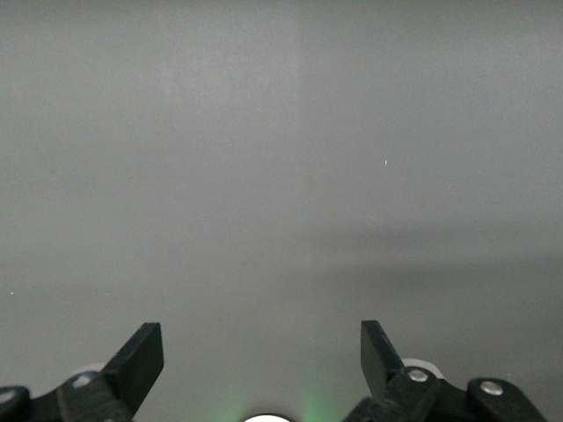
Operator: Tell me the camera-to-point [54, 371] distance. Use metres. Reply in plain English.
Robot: The camera is 0.672 m from point [54, 371].
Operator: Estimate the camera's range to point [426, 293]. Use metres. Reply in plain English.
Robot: About 0.590 m.
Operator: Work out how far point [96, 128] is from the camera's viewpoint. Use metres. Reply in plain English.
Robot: Maybe 0.564 m.
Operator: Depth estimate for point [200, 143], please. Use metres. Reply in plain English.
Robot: 0.559 m or so.
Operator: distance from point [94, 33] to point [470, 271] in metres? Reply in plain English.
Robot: About 0.726 m.
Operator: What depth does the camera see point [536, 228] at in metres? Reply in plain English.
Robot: Roughly 0.556 m from the viewpoint.
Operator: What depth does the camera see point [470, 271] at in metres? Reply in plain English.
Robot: Approximately 0.577 m.
